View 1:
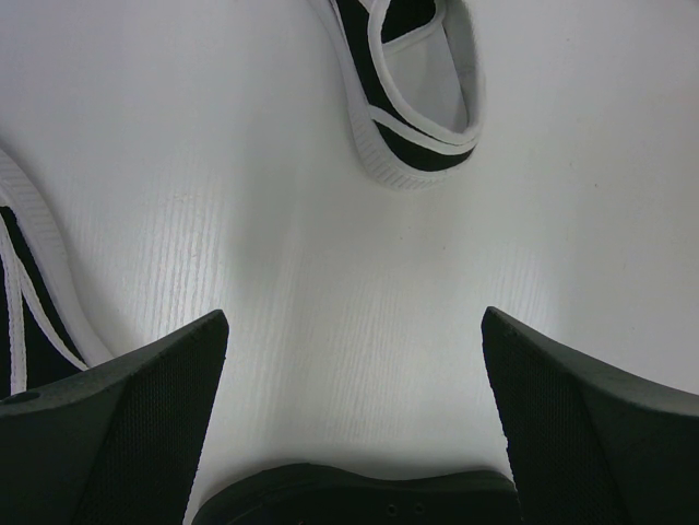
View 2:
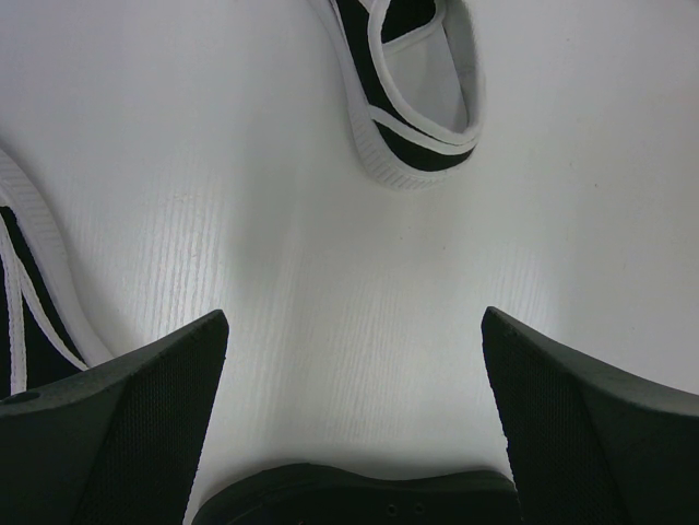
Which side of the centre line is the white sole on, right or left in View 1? Left.
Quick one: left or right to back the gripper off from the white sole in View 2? Right.
